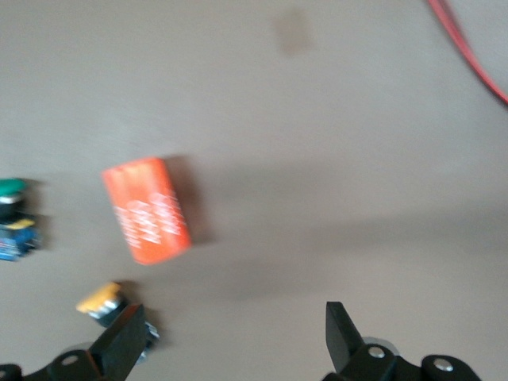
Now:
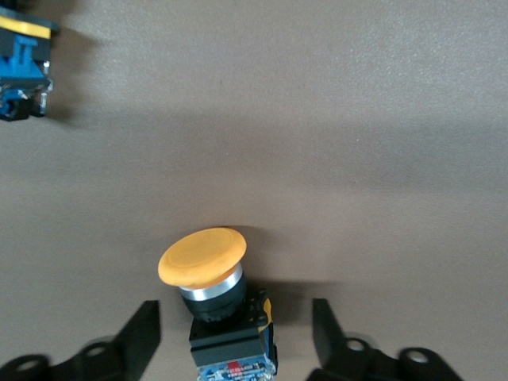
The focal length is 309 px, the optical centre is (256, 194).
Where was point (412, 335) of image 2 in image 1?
[220, 324]
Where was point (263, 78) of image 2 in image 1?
[107, 215]
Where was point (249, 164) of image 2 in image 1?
[115, 251]
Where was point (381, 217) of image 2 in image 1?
[176, 264]
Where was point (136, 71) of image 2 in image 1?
[64, 223]
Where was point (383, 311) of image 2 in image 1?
[200, 312]
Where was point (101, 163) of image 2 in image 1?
[63, 261]
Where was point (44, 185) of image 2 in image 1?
[46, 275]
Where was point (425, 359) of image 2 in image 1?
on the gripper
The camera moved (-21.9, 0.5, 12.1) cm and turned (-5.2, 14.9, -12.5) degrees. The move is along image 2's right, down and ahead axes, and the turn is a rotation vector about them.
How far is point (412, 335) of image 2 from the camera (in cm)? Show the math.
Match in image 1: (220, 324)
Lens distortion: small
With the camera's turn undone = (220, 324) rotated by (5.2, -14.9, 12.5) degrees = (111, 281)
Shift in x = 111 - 412 = -301 px
Pixels from centre = 111 - 256 = -145 px
Depth = (focal length * move right - pixels from centre * move ahead) / shift = (309 * (-21.9) - (-145) * 12.1) / (-301) = (-6767.1 - (-1754.5)) / (-301) = -5012.6 / (-301) = 16.7 cm
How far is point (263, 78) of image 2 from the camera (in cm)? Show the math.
Match in image 1: (107, 215)
Lens distortion: small
With the camera's turn undone = (107, 215) rotated by (5.2, -14.9, 12.5) degrees = (-7, 139)
Shift in x = -7 - 263 = -270 px
Pixels from centre = -7 - 256 = -263 px
Depth = (focal length * move right - pixels from centre * move ahead) / shift = (309 * (-21.9) - (-263) * 12.1) / (-270) = (-6767.1 - (-3182.3)) / (-270) = -3584.8 / (-270) = 13.3 cm
